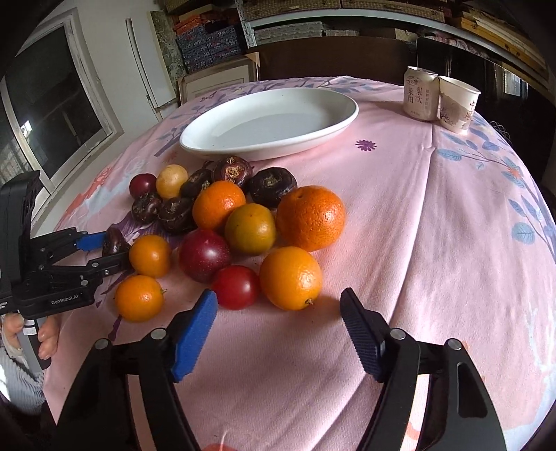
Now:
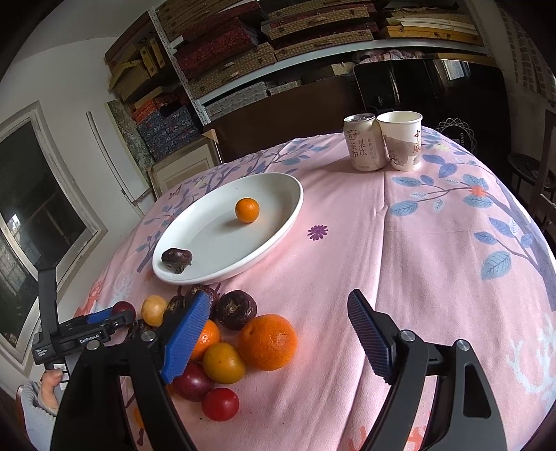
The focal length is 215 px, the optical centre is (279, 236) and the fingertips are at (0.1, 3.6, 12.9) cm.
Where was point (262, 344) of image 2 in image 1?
[313, 207]
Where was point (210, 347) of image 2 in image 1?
[235, 209]
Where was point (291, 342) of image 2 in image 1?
[339, 220]
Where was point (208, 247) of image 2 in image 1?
[244, 131]
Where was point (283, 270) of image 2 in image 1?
[328, 165]
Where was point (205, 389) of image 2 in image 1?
[219, 264]
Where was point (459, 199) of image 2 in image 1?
[498, 170]
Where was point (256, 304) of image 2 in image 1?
[297, 185]
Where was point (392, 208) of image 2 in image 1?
[439, 150]
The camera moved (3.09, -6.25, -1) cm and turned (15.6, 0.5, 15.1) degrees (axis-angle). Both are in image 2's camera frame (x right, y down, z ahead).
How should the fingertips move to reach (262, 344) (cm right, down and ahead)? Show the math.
Same point in image 1: (313, 207)
Lens distortion: too large to triangulate
Depth ≈ 13.7 cm
Right of the camera ≈ -1.2 cm
Down from the camera ≈ 7.6 cm
From the fingertips = (right, down, depth) - fingertips = (-1.2, 7.6, 13.7) - (0.1, 3.6, 12.9) = (-1.3, 4.0, 0.8) cm
Would the fingertips close on that exact spot? no
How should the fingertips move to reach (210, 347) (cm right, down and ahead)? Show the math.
Same point in image 1: (235, 209)
Lens distortion: too large to triangulate
Depth ≈ 15.0 cm
Right of the camera ≈ -5.6 cm
Down from the camera ≈ 8.9 cm
From the fingertips = (right, down, depth) - fingertips = (-5.6, 8.9, 15.0) - (0.1, 3.6, 12.9) = (-5.7, 5.3, 2.1) cm
Would the fingertips close on that exact spot? no
